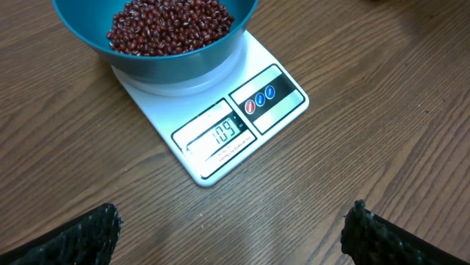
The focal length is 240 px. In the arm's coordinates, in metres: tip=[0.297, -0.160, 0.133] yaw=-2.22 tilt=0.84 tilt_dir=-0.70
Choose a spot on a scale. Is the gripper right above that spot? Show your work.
Scale: at (217, 113)
Where the gripper would land: (225, 224)
Offset right in the picture ≈ -0.012 m
Offset up in the picture ≈ 0.105 m
Picture right, in the arm's axes = (cos(yaw), sin(yaw)) = (cos(-2.22), sin(-2.22)) = (-0.605, -0.797)
Picture up, in the arm's axes = (-sin(yaw), cos(yaw)) = (0.797, -0.605)
Move = offset right * picture right + offset up * picture up = -0.012 * (-0.605, -0.797) + 0.105 * (0.797, -0.605) = (0.091, -0.054) m
Goal = tip + move = (0.297, -0.160) + (0.091, -0.054) = (0.388, -0.214) m
Length of the move = sqrt(0.091^2 + (-0.054)^2) = 0.106 m
Lined up (within 0.02 m)? 0.106 >= 0.02, so no
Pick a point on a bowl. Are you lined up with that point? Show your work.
Bowl: at (85, 15)
Where the gripper would land: (225, 224)
Offset right in the picture ≈ -0.131 m
Offset up in the picture ≈ 0.169 m
Picture right, in the arm's axes = (cos(yaw), sin(yaw)) = (cos(-2.22), sin(-2.22)) = (-0.605, -0.797)
Picture up, in the arm's axes = (-sin(yaw), cos(yaw)) = (0.797, -0.605)
Move = offset right * picture right + offset up * picture up = -0.131 * (-0.605, -0.797) + 0.169 * (0.797, -0.605) = (0.214, 0.002) m
Goal = tip + move = (0.297, -0.160) + (0.214, 0.002) = (0.511, -0.158) m
Length of the move = sqrt(0.214^2 + 0.002^2) = 0.214 m
Lined up (within 0.02 m)? 0.214 >= 0.02, so no
